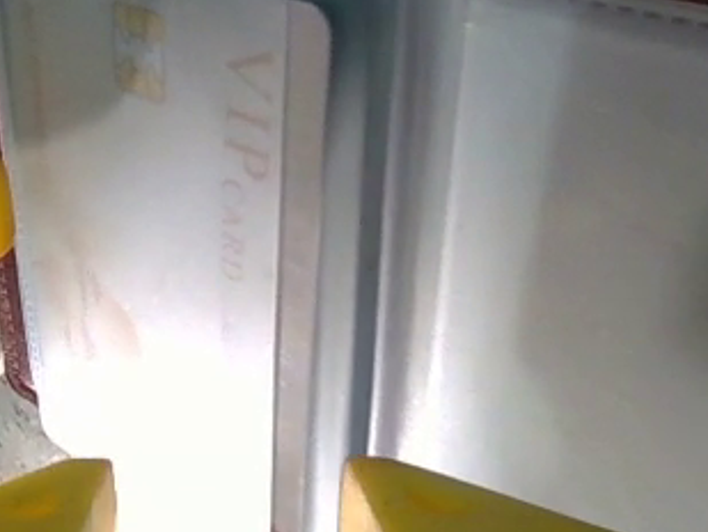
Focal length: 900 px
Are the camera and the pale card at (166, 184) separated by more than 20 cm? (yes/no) No.
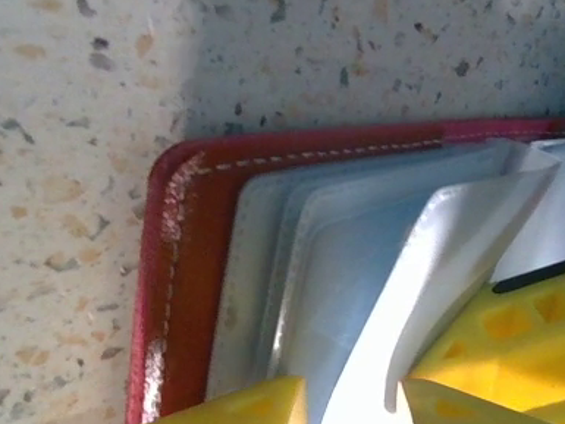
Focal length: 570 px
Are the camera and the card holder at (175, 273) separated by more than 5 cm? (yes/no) Yes.
